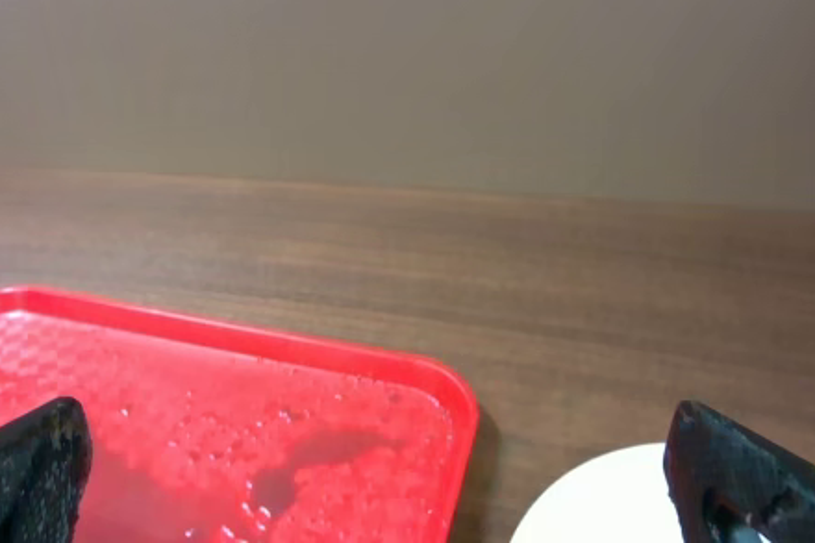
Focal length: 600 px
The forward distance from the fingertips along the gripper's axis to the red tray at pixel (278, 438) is 18.0 cm.
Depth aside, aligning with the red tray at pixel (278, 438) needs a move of 5.7 cm left and 18.6 cm down.
